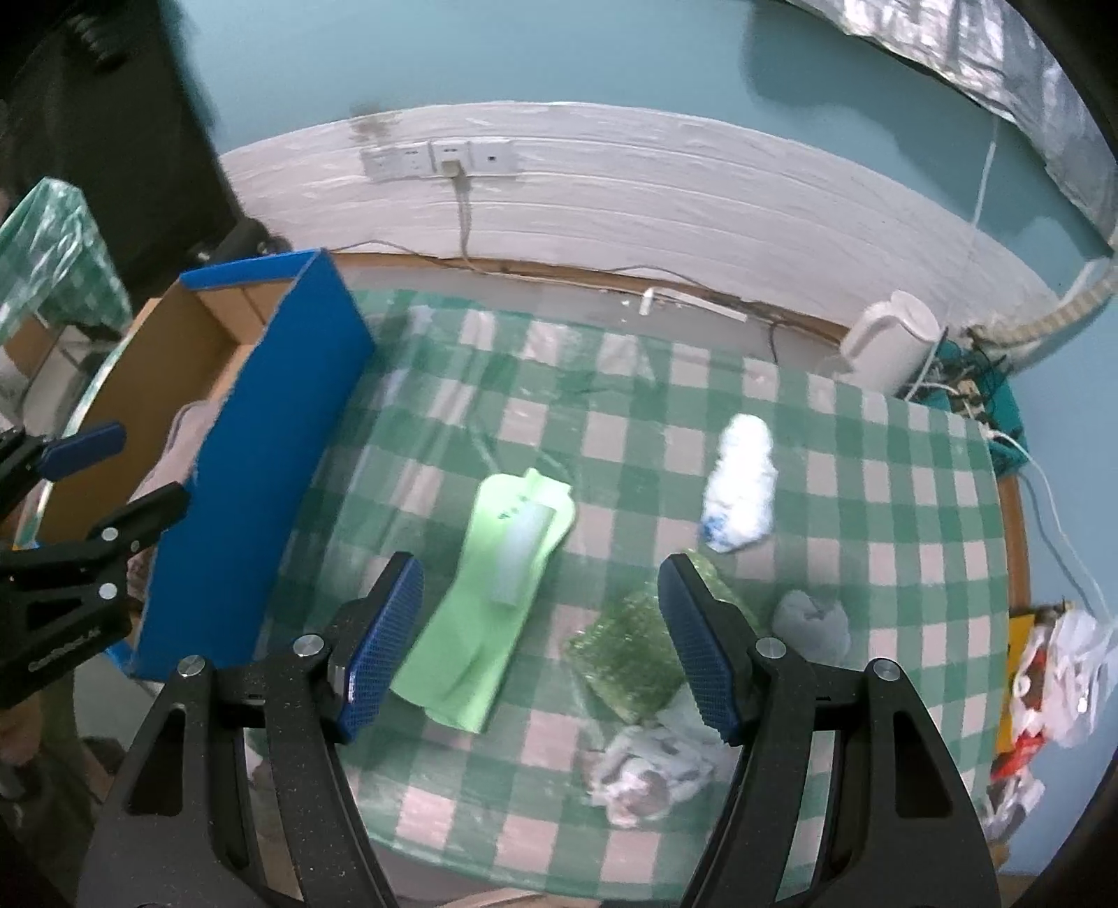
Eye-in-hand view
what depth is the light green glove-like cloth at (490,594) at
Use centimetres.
25.4 centimetres
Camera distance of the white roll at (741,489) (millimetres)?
243 millimetres
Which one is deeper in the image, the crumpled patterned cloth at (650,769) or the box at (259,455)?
the box
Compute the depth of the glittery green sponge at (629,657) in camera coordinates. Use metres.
0.231 metres
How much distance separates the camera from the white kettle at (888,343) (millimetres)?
558 millimetres
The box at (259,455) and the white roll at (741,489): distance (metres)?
0.301 metres
